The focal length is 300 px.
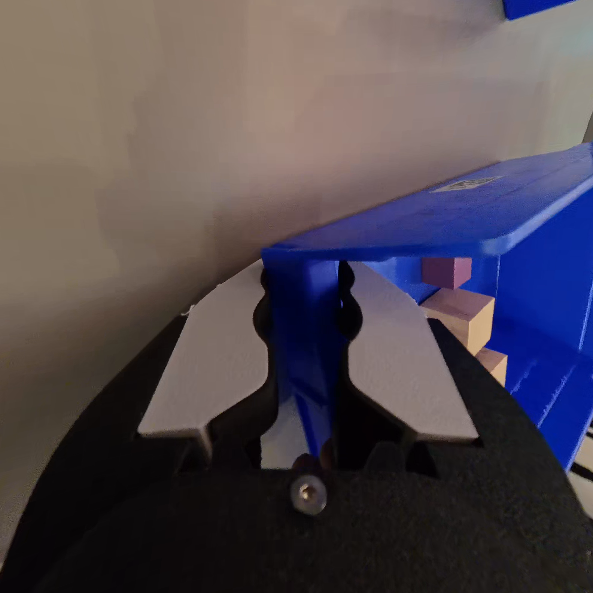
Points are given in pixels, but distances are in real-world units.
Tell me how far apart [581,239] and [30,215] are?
0.362 metres

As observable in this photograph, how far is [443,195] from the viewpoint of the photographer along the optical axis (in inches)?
5.85

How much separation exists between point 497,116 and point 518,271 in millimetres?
149

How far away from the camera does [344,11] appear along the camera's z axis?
0.139 m

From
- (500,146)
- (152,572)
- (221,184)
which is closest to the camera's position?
(152,572)

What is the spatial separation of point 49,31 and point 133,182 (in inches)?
1.70

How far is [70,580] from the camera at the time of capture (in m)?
0.043

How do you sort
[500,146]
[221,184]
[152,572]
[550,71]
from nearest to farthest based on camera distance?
[152,572] → [221,184] → [500,146] → [550,71]

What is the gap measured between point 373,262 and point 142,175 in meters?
0.134

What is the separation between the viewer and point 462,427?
0.063 m

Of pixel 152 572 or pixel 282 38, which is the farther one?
pixel 282 38

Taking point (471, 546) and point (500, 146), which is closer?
point (471, 546)

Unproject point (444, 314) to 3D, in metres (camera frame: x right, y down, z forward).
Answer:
(0.108, 0.013, 0.218)

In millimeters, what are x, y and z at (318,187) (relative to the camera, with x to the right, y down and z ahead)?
(11, -57, 154)

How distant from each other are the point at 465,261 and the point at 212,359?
0.206m

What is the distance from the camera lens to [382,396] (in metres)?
0.069

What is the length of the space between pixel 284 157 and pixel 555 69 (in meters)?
0.359

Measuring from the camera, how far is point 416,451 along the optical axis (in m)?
0.062

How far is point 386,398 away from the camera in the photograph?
0.069m

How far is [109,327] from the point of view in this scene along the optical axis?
0.113 metres

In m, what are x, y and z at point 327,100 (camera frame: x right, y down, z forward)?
(0.015, -0.097, 0.145)

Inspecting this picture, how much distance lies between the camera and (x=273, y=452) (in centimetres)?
17.9
